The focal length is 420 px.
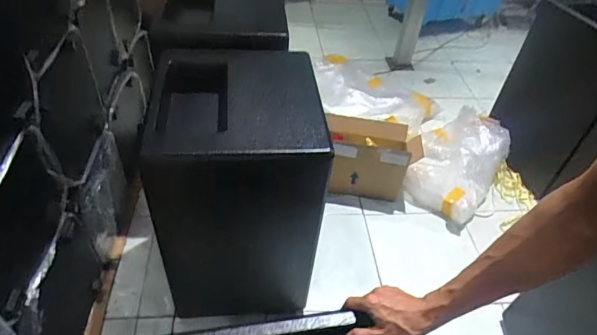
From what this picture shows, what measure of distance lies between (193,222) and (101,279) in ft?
1.740

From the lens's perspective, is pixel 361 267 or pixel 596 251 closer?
pixel 596 251

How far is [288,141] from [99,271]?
2.743ft

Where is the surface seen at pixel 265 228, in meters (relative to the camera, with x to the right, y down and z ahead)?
(-0.085, 0.156, 1.076)

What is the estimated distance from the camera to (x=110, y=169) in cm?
135.5

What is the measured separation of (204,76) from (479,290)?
0.845 meters

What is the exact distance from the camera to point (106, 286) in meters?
1.327

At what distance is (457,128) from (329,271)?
0.966 m

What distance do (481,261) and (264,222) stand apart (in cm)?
62.9

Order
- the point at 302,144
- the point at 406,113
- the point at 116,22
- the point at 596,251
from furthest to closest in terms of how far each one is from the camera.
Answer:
the point at 406,113 > the point at 116,22 > the point at 302,144 > the point at 596,251

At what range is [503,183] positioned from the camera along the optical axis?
1.799m

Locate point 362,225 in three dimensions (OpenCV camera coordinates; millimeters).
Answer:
(245, 221, 1613)

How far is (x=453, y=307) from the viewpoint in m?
0.534

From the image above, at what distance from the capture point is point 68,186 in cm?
108.8

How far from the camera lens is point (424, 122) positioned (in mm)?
2109

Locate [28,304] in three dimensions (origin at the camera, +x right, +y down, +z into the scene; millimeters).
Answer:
(-600, 304, 933)

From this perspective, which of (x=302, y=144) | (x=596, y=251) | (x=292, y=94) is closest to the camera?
(x=596, y=251)

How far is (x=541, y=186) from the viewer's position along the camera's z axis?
5.831 feet

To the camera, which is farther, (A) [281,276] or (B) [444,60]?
(B) [444,60]

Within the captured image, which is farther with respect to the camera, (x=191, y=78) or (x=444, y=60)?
(x=444, y=60)

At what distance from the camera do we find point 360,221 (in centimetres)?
160.7

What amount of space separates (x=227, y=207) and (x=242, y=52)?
405 millimetres

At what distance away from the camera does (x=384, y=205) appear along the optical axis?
67.01 inches
